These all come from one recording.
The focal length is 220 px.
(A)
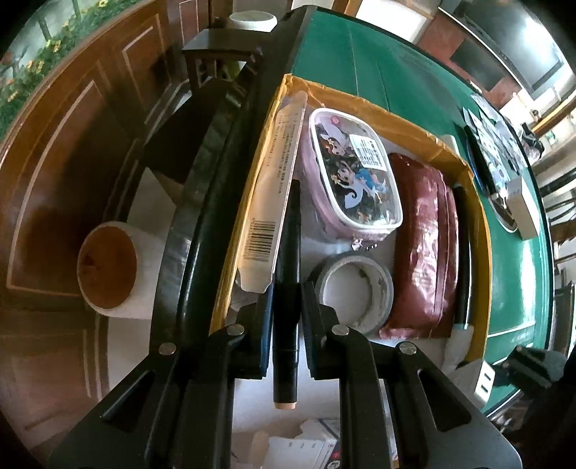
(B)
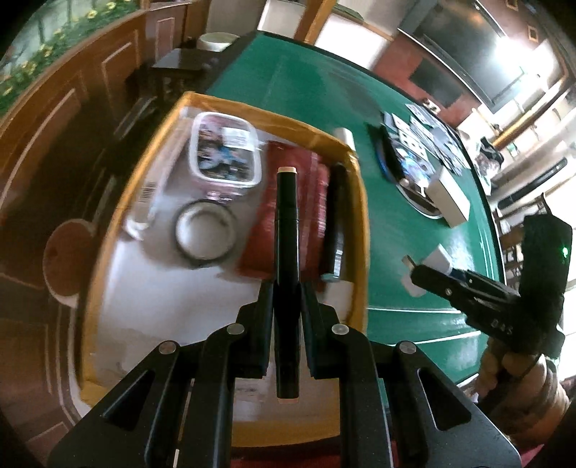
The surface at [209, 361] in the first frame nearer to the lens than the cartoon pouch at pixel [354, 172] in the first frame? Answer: yes
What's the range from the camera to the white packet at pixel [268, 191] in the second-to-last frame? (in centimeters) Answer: approx. 11.7cm
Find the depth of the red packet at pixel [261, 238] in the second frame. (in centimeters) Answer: approx. 19.4cm
